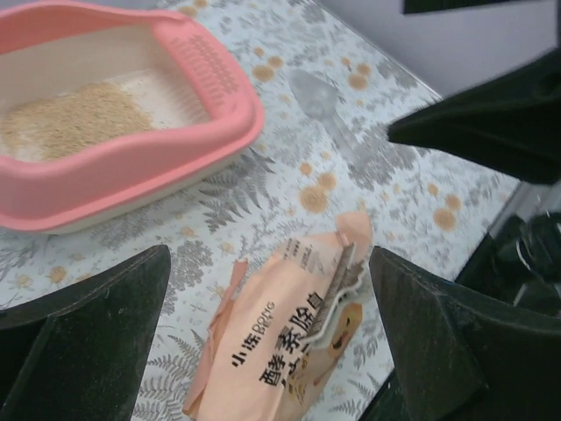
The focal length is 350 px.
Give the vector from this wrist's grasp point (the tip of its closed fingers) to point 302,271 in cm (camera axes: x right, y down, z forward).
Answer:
(3.0, 3.8, 18.6)

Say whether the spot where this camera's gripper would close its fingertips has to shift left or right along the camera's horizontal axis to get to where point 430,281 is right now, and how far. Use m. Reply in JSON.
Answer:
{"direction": "right", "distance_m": 0.048}

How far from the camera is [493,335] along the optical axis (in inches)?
2.65

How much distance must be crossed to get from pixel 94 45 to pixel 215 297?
411mm

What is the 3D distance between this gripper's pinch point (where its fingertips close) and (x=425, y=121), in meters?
0.098

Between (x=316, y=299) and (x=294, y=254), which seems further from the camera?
(x=294, y=254)

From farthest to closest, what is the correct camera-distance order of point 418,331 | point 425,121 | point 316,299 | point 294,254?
1. point 294,254
2. point 316,299
3. point 425,121
4. point 418,331

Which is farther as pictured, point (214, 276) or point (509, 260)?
point (509, 260)

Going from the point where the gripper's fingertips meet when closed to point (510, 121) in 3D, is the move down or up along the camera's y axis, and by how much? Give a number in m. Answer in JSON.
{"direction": "up", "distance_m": 0.058}

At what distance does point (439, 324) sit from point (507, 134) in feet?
0.366

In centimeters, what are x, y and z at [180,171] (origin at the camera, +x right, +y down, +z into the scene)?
(-11.4, -5.1, 41.9)

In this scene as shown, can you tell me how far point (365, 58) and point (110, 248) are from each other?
23.31 inches

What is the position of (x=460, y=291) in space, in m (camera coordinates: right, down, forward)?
(0.052, 0.022, 0.094)

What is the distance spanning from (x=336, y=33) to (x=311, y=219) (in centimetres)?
43.4

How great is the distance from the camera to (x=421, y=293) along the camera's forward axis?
0.100 m

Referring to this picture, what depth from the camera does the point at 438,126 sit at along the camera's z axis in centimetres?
16.4

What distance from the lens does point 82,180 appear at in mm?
356

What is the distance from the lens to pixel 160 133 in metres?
0.379

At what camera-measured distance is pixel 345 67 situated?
670mm

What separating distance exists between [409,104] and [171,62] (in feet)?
1.444

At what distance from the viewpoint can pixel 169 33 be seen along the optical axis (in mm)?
506

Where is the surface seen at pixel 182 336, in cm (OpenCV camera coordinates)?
(-11.1, 15.0, 41.9)

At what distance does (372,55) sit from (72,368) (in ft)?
2.494

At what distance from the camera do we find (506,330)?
0.209ft

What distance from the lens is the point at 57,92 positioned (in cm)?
53.0

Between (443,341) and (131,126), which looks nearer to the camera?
(443,341)

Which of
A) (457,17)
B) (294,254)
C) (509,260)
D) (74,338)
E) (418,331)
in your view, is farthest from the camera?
(457,17)
